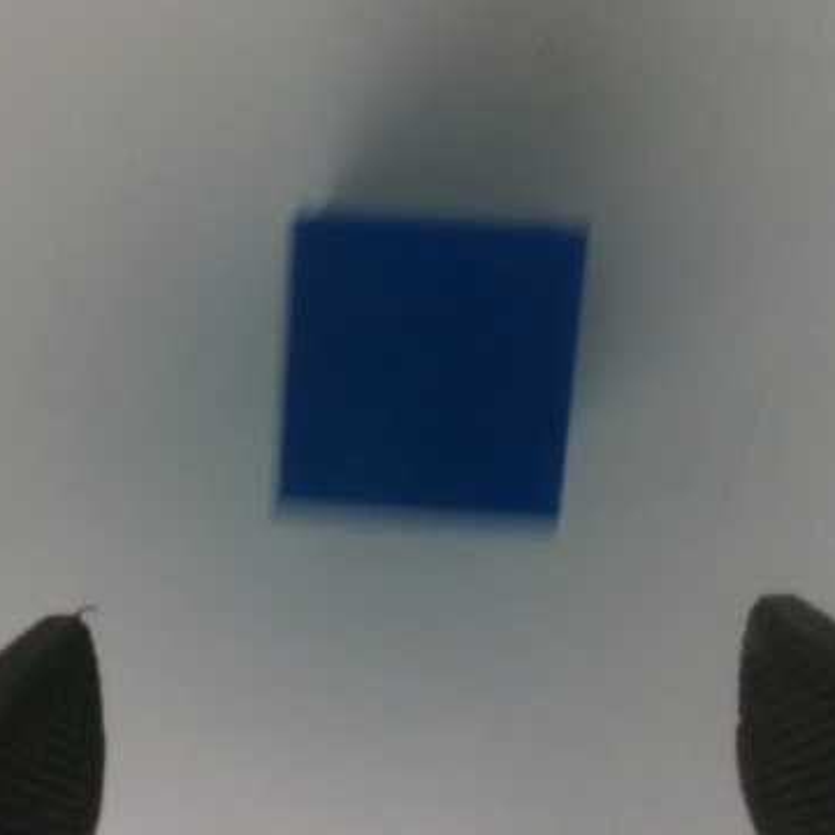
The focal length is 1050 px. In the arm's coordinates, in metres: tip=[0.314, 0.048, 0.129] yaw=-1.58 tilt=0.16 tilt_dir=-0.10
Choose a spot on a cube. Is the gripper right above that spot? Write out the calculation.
Cube: at (432, 369)
Spot straight below the gripper: (402, 532)
Offset right in the image ≈ 0.006 m
Offset up in the image ≈ 0.028 m
Image right, in the arm's axes = (cos(yaw), sin(yaw)) = (cos(-1.58), sin(-1.58)) = (-0.009, -1.000)
Image up, in the arm's axes = (-sin(yaw), cos(yaw)) = (1.000, -0.009)
Move = offset right × image right + offset up × image up = 0.006 × (-0.009, -1.000) + 0.028 × (1.000, -0.009) = (0.028, -0.006) m
Target = tip + move = (0.314, 0.048) + (0.028, -0.006) = (0.342, 0.042) m
Length of the move = √(0.028² + (-0.006)²) = 0.029 m
Lined up (within 0.02 m)? 0.029 ≥ 0.02, so no
